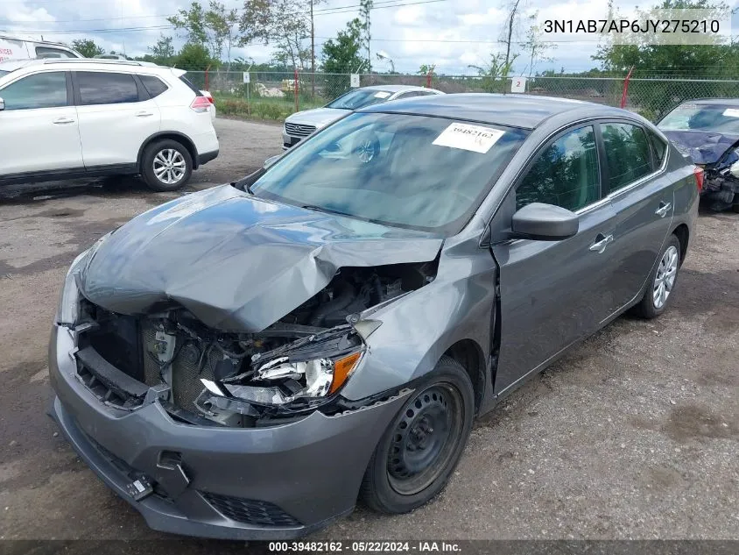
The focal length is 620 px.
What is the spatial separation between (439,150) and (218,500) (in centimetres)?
209

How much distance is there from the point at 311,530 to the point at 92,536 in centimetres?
98

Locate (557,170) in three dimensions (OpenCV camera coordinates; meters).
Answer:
(1.04, -0.59, 3.44)

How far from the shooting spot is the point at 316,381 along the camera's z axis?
7.45 feet

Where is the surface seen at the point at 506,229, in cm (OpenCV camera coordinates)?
(67, -24, 302)

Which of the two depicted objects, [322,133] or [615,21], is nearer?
[322,133]

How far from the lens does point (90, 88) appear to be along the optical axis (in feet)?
28.0

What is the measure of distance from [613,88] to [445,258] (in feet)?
53.5

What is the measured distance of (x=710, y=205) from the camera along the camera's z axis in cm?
963

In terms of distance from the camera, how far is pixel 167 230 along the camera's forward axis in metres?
2.88

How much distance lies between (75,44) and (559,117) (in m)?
56.3

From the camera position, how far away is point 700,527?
2.77 metres

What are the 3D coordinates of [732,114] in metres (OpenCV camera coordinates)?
(5.56, -2.50, 9.47)

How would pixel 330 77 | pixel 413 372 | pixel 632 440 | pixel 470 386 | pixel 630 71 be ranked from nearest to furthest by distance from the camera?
pixel 413 372 < pixel 470 386 < pixel 632 440 < pixel 630 71 < pixel 330 77

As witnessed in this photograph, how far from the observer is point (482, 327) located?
2.84 m

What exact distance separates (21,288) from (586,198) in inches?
182

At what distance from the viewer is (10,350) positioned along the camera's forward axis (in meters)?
4.17

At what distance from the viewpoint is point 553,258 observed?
3272mm

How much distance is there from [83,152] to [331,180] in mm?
6275

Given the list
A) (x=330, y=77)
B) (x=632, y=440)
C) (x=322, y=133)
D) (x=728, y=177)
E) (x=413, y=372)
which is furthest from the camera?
(x=330, y=77)

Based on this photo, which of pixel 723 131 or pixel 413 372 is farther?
pixel 723 131

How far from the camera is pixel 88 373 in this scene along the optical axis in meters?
2.60

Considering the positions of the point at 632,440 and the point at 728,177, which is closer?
the point at 632,440
